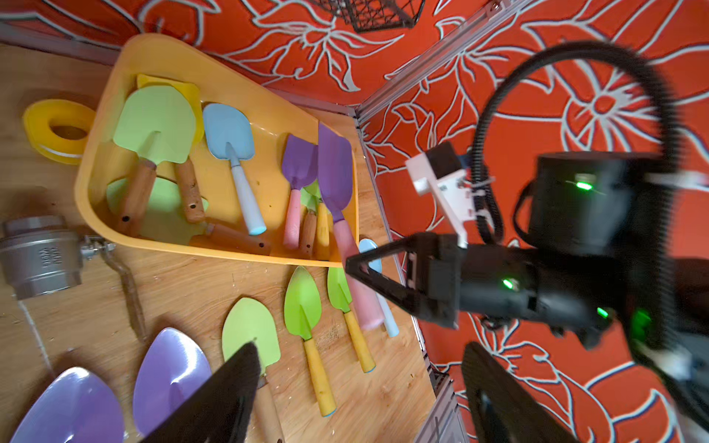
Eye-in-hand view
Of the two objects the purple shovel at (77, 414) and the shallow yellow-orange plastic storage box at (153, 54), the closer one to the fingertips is the purple shovel.
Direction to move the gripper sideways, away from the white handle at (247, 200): right.
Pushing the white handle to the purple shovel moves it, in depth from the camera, closer
